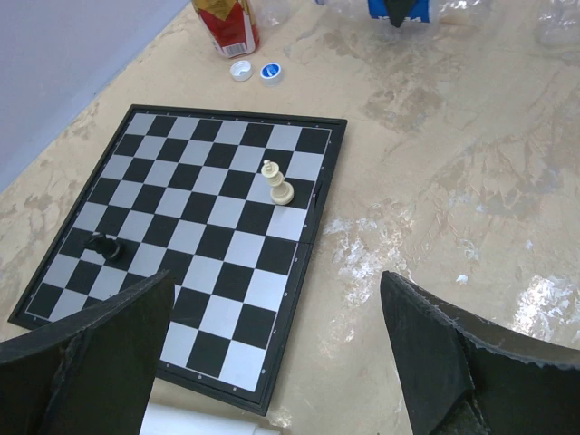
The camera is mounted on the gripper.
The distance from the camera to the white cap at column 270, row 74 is 18.8 inches.
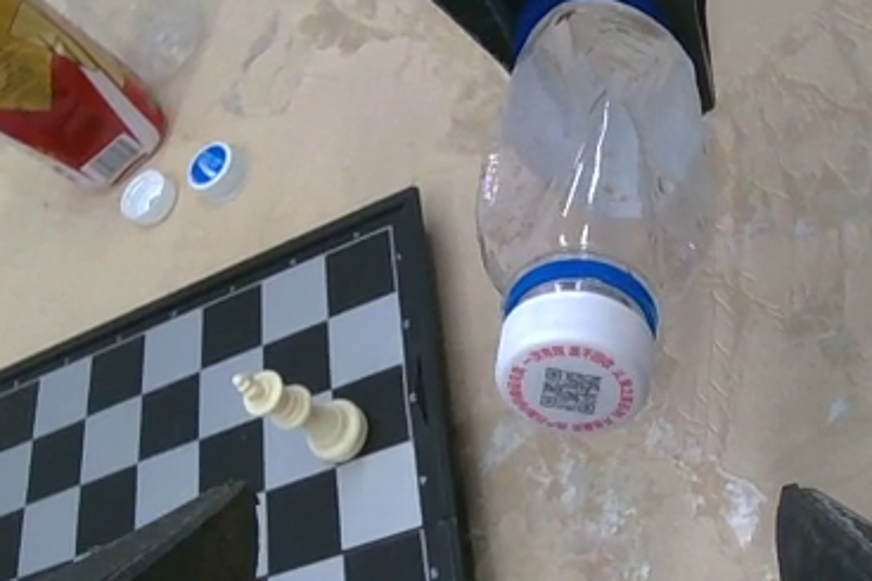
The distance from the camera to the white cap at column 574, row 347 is 6.5 inches.
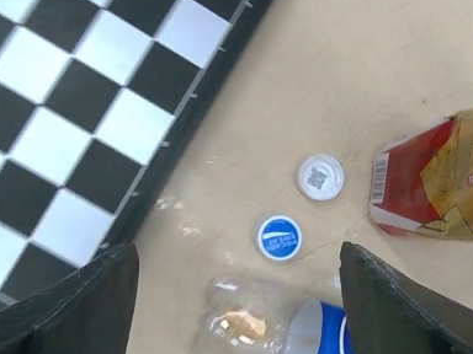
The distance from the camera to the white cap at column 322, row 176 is 12.8 inches.
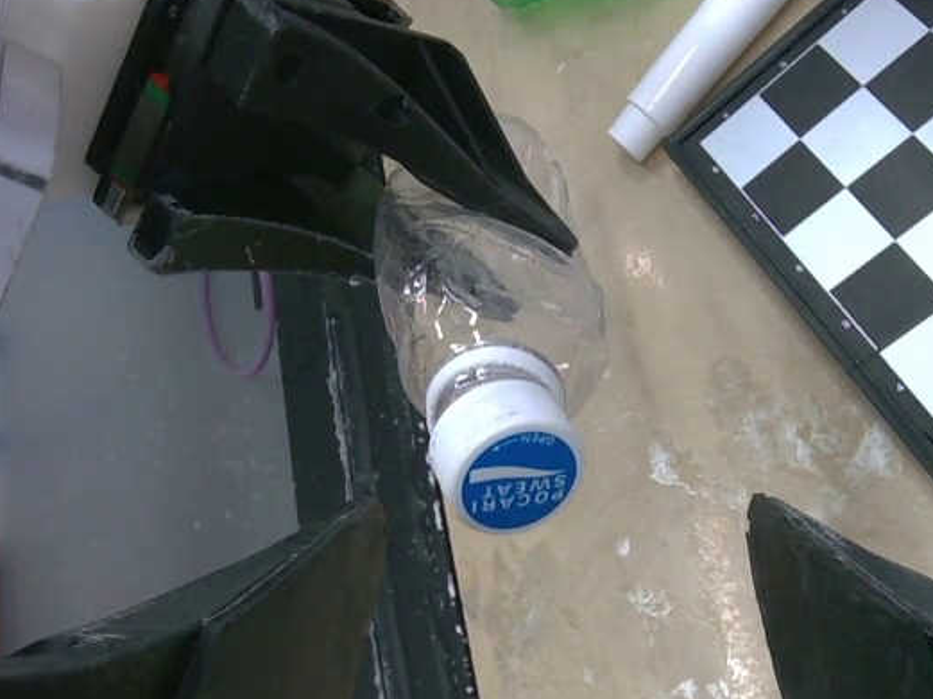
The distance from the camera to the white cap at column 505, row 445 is 5.3 inches.
